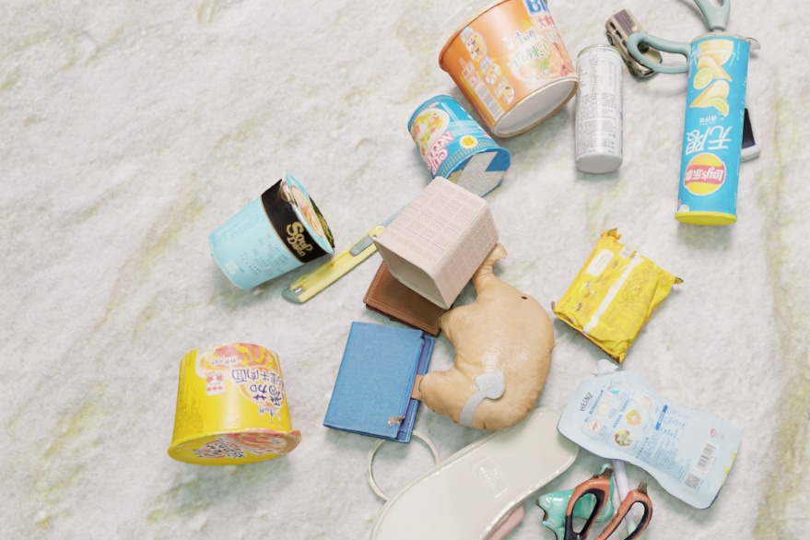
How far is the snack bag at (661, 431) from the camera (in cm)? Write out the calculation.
Edges: (574, 392), (727, 473)
Physical size ~ 19.5 cm
Size in pixels = sqrt((727 - 574)**2 + (473 - 392)**2) = 173 px
Focal length ~ 850 px
Distance = focal length * physical size / size in pixels = 850 * 19.5 / 173 = 95.8 cm
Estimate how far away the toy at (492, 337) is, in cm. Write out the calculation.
Edges: (503, 245), (436, 413)
Physical size ~ 20.6 cm
Size in pixels = sqrt((503 - 436)**2 + (413 - 245)**2) = 181 px
Distance = focal length * physical size / size in pixels = 850 * 20.6 / 181 = 96.7 cm
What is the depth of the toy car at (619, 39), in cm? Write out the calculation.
Edges: (612, 15), (653, 75)
Physical size ~ 9.1 cm
Size in pixels = sqrt((653 - 612)**2 + (75 - 15)**2) = 73 px
Distance = focal length * physical size / size in pixels = 850 * 9.1 / 73 = 106.0 cm
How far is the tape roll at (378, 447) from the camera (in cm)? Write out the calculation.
Edges: (368, 485), (430, 438)
Physical size ~ 8.9 cm
Size in pixels = sqrt((430 - 368)**2 + (485 - 438)**2) = 78 px
Distance = focal length * physical size / size in pixels = 850 * 8.9 / 78 = 97.0 cm
